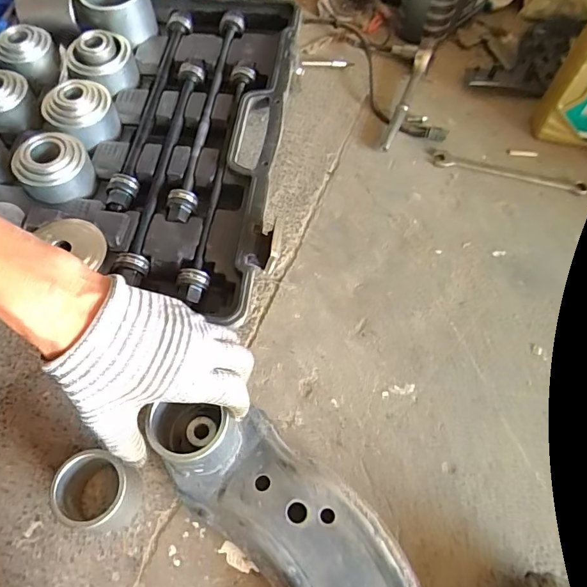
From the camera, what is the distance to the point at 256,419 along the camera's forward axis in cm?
41.4

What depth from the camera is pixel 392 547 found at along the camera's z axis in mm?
363

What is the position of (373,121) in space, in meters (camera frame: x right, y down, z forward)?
(0.108, -0.234, 0.633)

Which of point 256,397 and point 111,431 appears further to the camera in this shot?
point 256,397

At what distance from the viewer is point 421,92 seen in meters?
0.662

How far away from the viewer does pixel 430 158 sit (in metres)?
0.605

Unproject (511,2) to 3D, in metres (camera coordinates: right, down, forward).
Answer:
(0.352, -0.469, 0.760)

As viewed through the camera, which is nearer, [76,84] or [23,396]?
[23,396]

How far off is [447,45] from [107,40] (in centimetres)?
49.0

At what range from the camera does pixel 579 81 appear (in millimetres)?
555

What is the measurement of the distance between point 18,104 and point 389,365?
529mm

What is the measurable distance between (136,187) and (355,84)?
350 mm

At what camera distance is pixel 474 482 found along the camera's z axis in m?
0.414

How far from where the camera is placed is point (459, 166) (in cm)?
60.1

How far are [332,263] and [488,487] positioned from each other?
0.883 ft

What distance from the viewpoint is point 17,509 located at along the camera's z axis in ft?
1.276

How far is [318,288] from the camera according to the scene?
0.509 meters

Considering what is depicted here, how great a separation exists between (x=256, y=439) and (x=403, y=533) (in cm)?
14.7

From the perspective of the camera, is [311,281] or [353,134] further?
[353,134]

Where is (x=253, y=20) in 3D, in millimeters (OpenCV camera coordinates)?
(-56, -380, 647)

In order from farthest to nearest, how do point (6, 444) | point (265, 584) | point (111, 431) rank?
point (6, 444)
point (265, 584)
point (111, 431)

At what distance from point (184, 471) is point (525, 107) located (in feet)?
2.081

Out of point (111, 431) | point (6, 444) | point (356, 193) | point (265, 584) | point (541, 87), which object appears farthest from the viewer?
point (541, 87)
